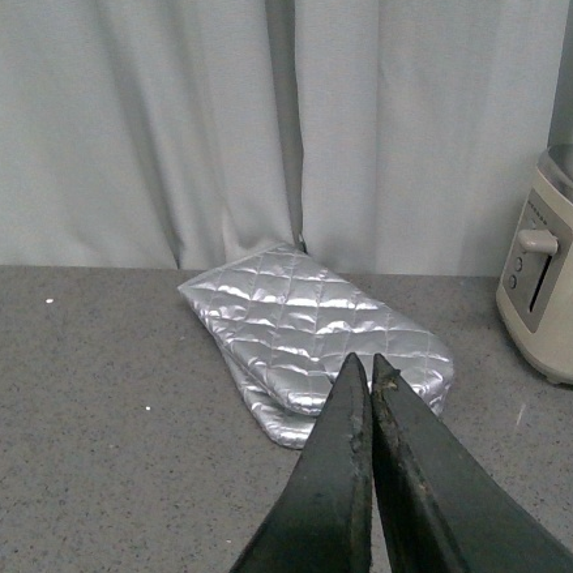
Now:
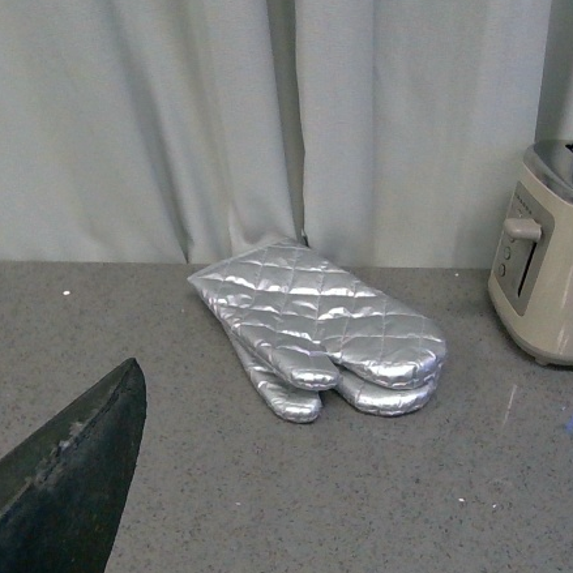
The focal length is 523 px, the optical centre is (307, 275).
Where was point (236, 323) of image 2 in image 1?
[229, 337]
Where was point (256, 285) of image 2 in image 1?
[251, 295]
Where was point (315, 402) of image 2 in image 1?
[312, 427]
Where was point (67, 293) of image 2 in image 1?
[50, 301]
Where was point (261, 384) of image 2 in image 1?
[255, 405]
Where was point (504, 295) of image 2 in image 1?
[514, 309]
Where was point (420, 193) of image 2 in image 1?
[425, 198]
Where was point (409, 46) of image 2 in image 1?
[416, 42]
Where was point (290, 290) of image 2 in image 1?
[287, 301]
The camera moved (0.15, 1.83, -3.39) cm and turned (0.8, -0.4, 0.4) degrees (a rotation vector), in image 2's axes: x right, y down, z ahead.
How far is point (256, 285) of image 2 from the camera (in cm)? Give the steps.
Same point in image 1: (251, 295)
Lens distortion: small
With the camera's turn undone = (251, 295) rotated by (-0.8, 0.4, -0.4) degrees = (255, 303)
Shift in y = 303 - 285 = 18 px
Pixels from centre = 303 - 275 = 28 px
Depth = (focal length * move down - pixels from centre * move ahead) / shift = (523 * 1.83 - 28 * (-3.39)) / 18 = (957.09 - (-94.92)) / 18 = 1052.01 / 18 = 58.4 cm
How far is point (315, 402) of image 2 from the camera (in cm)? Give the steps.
Same point in image 1: (312, 427)
Lens distortion: small
With the camera's turn undone = (312, 427) rotated by (-0.8, 0.4, -0.4) degrees = (317, 435)
Shift in y = 435 - 402 = 33 px
Pixels from centre = 435 - 275 = 160 px
Depth = (focal length * move down - pixels from centre * move ahead) / shift = (523 * 1.83 - 160 * (-3.39)) / 33 = (957.09 - (-542.4)) / 33 = 1499.49 / 33 = 45.4 cm
